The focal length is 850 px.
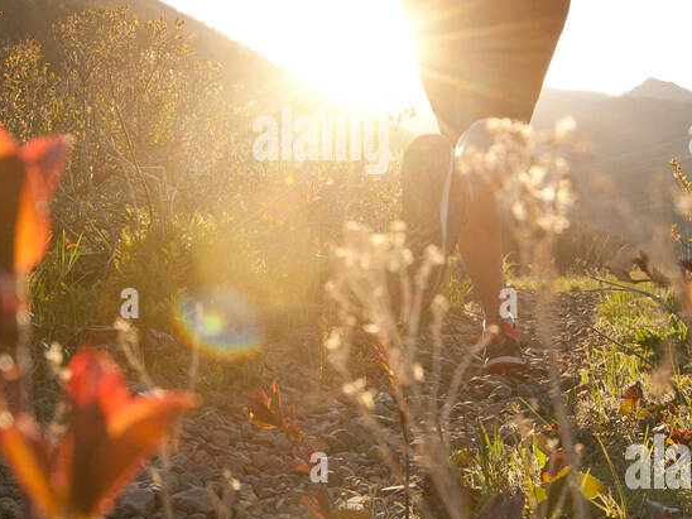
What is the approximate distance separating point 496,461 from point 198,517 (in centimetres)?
79

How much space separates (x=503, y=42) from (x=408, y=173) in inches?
27.7

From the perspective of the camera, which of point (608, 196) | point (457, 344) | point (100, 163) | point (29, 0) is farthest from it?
point (29, 0)

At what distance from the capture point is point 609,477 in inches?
90.5

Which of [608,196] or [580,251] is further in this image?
[580,251]

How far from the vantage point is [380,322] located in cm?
123

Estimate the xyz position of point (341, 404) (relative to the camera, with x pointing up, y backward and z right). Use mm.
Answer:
(-543, -3250, -21)

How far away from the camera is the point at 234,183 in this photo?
5404 mm

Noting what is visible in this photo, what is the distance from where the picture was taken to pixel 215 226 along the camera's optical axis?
13.9 ft

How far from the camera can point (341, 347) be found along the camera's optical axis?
1.92 metres

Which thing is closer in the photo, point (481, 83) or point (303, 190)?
point (481, 83)

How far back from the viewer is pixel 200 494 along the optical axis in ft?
7.72

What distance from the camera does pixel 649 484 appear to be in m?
2.21

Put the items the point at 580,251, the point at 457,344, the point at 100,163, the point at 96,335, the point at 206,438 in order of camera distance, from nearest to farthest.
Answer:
1. the point at 206,438
2. the point at 96,335
3. the point at 457,344
4. the point at 100,163
5. the point at 580,251

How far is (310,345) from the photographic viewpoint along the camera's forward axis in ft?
12.8

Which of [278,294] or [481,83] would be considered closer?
[481,83]

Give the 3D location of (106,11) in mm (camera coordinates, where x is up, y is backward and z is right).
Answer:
(1665, -5539, -1613)

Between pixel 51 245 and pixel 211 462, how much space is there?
58.6 inches

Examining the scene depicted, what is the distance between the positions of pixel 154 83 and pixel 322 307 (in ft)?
6.09

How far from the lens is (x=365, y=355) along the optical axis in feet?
12.0

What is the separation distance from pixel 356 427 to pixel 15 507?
3.85 ft

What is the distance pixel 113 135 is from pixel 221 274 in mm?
1585

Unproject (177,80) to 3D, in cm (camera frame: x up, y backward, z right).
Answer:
(120, -556, -113)
